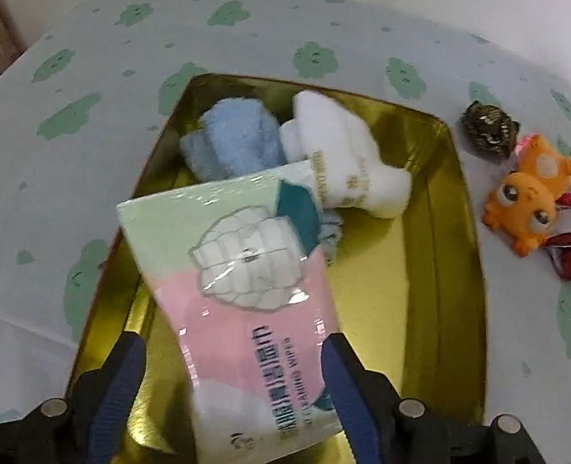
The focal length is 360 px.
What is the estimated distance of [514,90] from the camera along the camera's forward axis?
34.5 centimetres

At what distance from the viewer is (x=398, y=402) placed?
80 mm

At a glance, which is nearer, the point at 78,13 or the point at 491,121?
the point at 491,121

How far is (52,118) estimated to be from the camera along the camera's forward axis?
0.254 metres

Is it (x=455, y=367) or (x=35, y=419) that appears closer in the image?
(x=35, y=419)

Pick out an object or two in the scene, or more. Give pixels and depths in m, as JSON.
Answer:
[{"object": "blue towel", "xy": [227, 137], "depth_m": 0.195}, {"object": "white sock", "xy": [347, 155], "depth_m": 0.180}, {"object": "wipes pack", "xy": [238, 293], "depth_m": 0.141}, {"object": "orange toy", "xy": [526, 202], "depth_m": 0.208}, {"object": "gold tin", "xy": [456, 306], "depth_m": 0.175}, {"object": "dark round trinket", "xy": [489, 124], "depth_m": 0.270}]

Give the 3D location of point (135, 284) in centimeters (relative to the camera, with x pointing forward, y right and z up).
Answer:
(16.7, -7.6, -2.7)

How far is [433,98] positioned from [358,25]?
0.136 meters

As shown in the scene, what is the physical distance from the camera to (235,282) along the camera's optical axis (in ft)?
0.464

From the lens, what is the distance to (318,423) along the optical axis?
136mm

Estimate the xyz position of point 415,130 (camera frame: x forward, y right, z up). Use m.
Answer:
(0.226, 0.091, 0.069)

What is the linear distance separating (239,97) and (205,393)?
17.8 centimetres

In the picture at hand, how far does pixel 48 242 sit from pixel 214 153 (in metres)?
0.124

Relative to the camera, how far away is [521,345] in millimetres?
192

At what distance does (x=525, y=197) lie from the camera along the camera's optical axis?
208 mm

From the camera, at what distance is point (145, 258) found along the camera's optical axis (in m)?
0.142

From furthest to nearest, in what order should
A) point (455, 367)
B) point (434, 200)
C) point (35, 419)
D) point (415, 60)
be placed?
point (415, 60), point (434, 200), point (455, 367), point (35, 419)

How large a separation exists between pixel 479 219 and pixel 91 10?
0.528 meters
